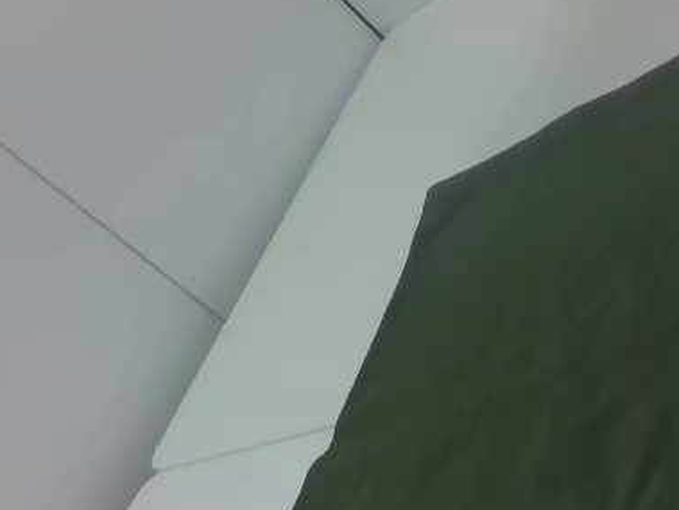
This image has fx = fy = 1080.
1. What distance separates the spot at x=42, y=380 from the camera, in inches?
36.2 in
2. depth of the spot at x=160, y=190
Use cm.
102.4 cm
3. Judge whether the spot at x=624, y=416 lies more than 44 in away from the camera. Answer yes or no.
no
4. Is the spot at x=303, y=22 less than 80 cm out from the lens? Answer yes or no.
no
